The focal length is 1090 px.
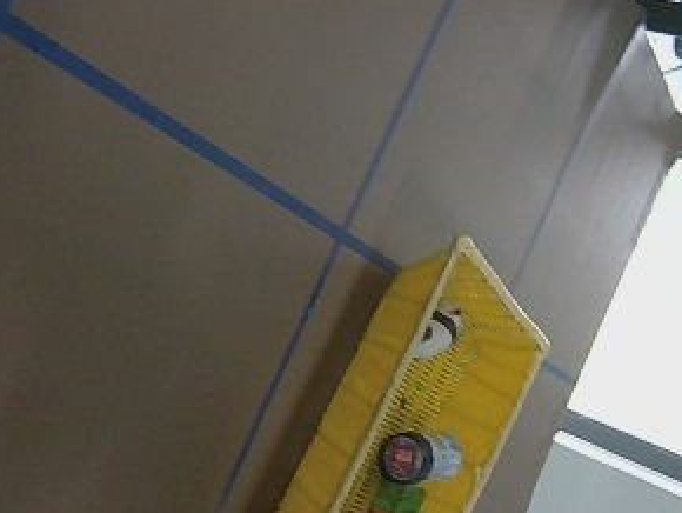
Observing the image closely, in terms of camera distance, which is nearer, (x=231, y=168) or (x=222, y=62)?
(x=222, y=62)

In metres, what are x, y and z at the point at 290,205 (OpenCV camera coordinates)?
(-0.036, -0.036, 0.771)

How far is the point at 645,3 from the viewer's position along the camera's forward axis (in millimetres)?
1288

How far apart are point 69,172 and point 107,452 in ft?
0.661

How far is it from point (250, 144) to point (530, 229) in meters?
0.540

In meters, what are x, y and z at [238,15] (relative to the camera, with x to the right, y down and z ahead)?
(-0.062, -0.145, 0.653)

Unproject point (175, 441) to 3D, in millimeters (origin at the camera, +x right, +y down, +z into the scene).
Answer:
(-113, 126, 749)

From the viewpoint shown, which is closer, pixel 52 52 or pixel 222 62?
pixel 52 52

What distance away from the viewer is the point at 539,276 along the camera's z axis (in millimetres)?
1247

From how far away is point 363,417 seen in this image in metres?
0.873

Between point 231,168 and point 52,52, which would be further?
point 231,168

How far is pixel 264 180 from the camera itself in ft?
2.403

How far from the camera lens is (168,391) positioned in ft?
2.377

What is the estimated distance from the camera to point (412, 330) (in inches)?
34.59

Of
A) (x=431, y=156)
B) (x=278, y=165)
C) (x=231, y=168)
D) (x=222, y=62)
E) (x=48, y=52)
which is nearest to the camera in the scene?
(x=48, y=52)

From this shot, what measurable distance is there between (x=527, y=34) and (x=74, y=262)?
0.551m

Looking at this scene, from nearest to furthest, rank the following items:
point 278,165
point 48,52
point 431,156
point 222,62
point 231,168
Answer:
point 48,52 < point 222,62 < point 231,168 < point 278,165 < point 431,156

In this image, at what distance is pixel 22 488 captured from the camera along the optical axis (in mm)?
634

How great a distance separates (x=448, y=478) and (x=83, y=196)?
0.585 m

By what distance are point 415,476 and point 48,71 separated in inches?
23.52

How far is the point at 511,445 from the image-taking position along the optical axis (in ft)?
4.542

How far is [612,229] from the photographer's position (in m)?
1.425

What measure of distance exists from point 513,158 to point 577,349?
1.550 feet
